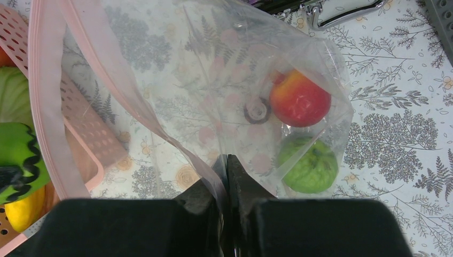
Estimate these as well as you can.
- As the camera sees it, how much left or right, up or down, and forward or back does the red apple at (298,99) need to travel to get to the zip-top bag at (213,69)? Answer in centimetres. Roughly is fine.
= left: 10, up: 5, forward: 6
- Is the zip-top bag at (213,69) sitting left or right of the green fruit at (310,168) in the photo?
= left
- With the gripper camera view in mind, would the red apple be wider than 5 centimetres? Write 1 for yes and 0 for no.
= 1
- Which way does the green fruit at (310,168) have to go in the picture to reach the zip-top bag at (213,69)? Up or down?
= up
